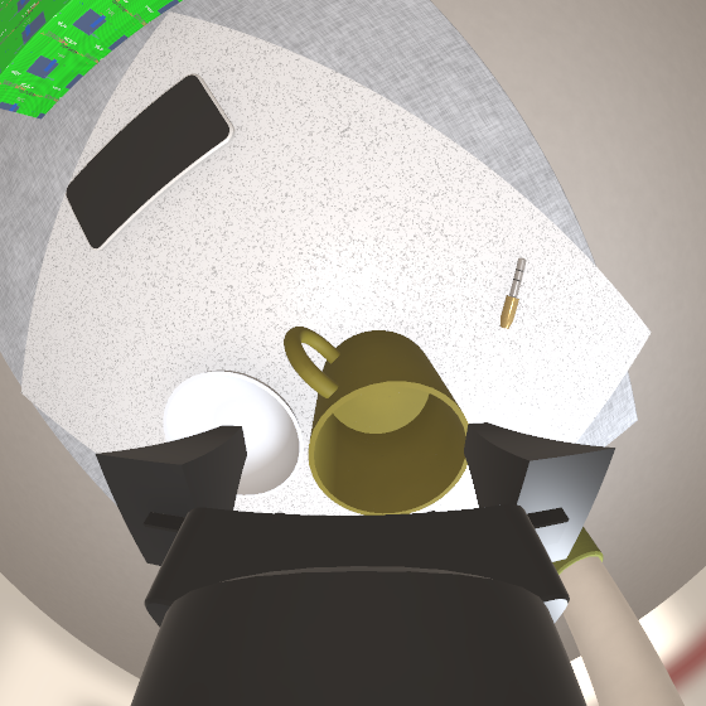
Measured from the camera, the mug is 27.7 cm away.
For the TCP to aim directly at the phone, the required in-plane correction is 15.1 cm to the left and 14.0 cm up.
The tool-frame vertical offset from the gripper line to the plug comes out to 3.2 cm up.
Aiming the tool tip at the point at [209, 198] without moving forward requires 10.3 cm to the left and 10.3 cm up.
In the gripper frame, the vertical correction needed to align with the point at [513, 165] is 13.1 cm up.
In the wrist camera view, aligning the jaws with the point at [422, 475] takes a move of 4.3 cm to the right and 7.0 cm down.
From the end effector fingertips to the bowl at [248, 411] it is 16.6 cm.
